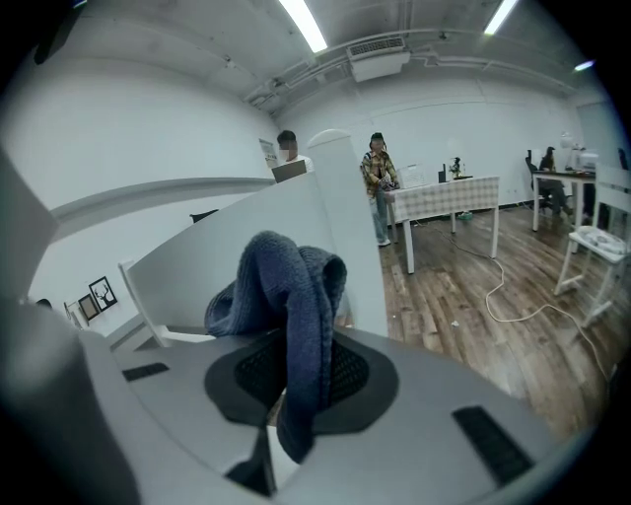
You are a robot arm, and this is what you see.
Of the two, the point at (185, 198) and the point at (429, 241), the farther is the point at (429, 241).
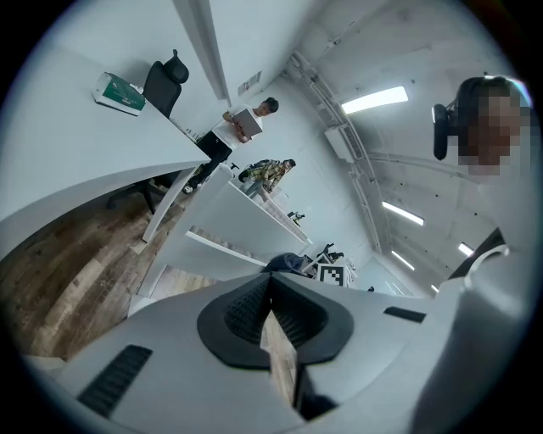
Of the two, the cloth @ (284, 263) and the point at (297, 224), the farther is the point at (297, 224).
